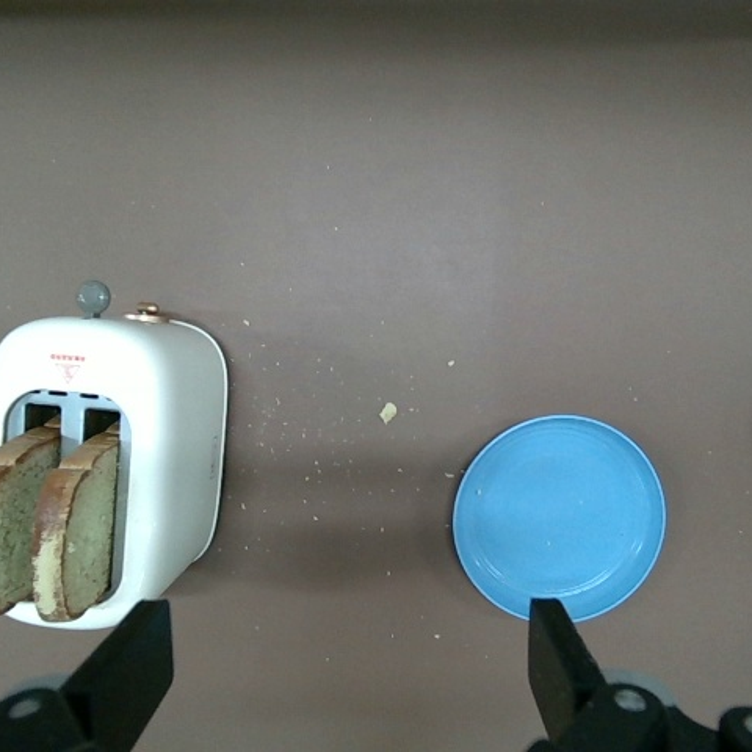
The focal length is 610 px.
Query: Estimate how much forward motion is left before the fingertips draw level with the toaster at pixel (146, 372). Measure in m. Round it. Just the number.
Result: 0.26
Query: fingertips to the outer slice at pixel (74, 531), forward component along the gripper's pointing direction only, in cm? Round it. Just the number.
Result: 20
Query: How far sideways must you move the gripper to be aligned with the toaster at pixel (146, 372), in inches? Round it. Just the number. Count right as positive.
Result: -6
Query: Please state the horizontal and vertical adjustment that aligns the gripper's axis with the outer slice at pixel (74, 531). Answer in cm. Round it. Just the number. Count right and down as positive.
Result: -18, 5
